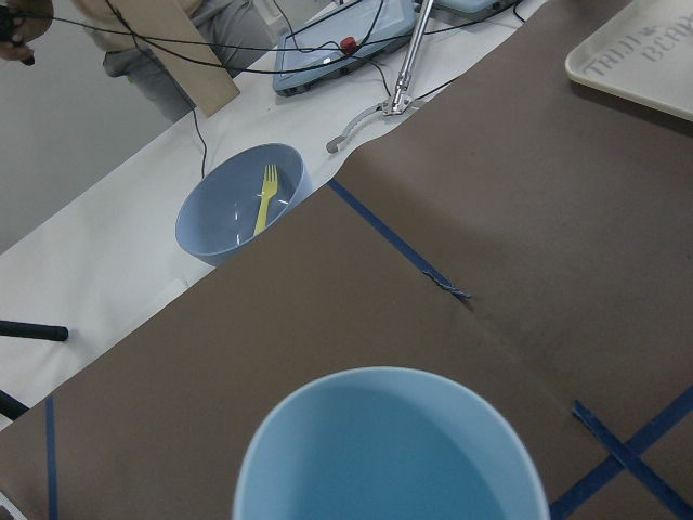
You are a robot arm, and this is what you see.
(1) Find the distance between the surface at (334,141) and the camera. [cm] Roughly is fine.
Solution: approximately 78 cm
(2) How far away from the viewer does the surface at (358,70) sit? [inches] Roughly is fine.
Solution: approximately 36 in
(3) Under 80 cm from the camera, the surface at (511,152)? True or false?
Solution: true
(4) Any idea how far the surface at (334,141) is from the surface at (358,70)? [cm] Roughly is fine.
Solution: approximately 21 cm
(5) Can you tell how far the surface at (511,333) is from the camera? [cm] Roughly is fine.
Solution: approximately 37 cm
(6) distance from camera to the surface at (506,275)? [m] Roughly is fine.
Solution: approximately 0.40 m
